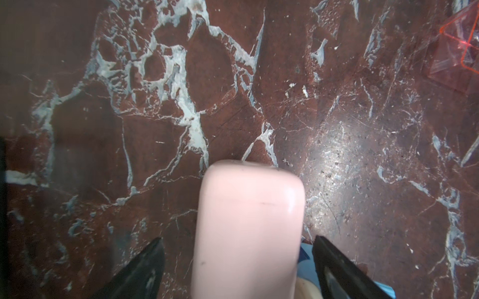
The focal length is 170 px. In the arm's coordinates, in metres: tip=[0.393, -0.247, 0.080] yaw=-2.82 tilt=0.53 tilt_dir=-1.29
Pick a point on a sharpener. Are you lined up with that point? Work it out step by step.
Sharpener: at (248, 227)
Going straight down, the gripper lands at: (239, 242)
Offset right in the image ≈ 0.004 m
Offset up in the image ≈ 0.015 m
Image right, in the arm's axes = (cos(yaw), sin(yaw)) = (cos(-2.82), sin(-2.82)) = (-0.949, -0.316)
Image up, in the arm's axes = (-sin(yaw), cos(yaw)) = (0.316, -0.949)
Move = offset right × image right + offset up × image up = 0.004 × (-0.949, -0.316) + 0.015 × (0.316, -0.949) = (0.001, -0.015) m
Target = tip + move = (0.393, -0.247) + (0.001, -0.015) = (0.394, -0.262) m
Distance to move = √(0.001² + (-0.015)²) = 0.015 m
Lined up (within 0.02 m)? 0.015 < 0.02, so yes
